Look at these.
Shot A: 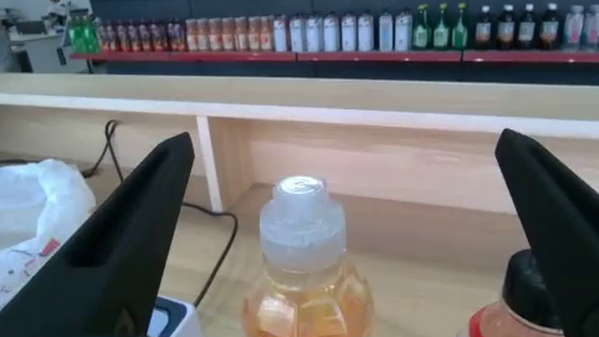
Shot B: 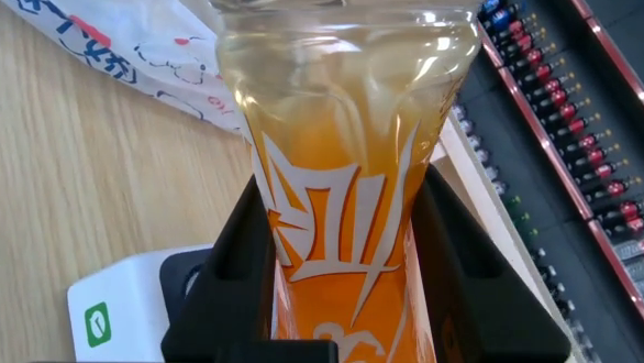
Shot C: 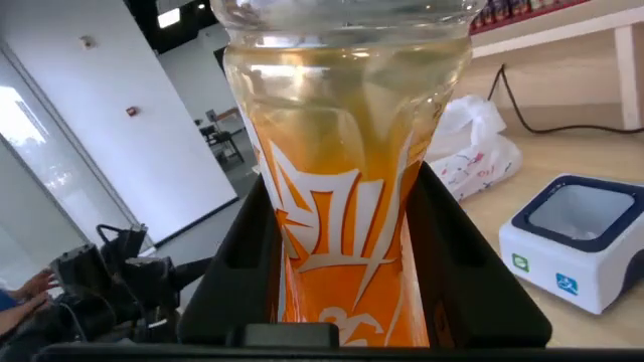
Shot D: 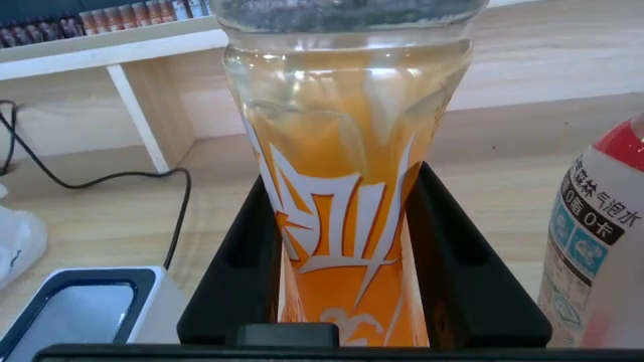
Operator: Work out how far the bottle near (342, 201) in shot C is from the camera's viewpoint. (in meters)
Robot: 0.09
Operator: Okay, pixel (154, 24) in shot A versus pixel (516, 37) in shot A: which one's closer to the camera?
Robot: pixel (516, 37) in shot A
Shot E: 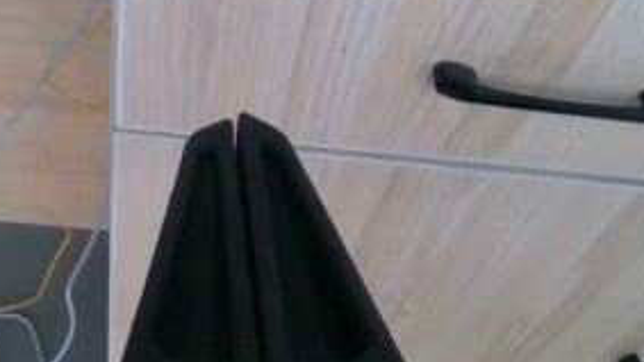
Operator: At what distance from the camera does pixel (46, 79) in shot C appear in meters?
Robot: 2.81
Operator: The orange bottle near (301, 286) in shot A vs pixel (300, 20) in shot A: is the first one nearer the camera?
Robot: yep
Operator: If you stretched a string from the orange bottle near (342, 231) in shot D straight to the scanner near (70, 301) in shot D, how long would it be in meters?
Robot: 0.21
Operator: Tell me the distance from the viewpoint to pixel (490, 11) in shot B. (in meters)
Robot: 1.83
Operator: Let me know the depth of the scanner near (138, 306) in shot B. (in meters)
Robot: 0.15
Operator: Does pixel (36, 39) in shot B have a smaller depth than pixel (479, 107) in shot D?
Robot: yep
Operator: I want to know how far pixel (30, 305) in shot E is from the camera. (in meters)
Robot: 1.13
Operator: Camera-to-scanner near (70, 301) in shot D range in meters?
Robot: 0.21
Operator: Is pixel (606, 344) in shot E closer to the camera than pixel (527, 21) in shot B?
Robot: yep
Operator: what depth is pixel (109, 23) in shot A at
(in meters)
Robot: 2.32
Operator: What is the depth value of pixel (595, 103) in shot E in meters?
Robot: 0.38
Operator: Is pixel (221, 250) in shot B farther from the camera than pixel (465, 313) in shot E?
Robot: nope
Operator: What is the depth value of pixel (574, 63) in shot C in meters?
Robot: 0.58
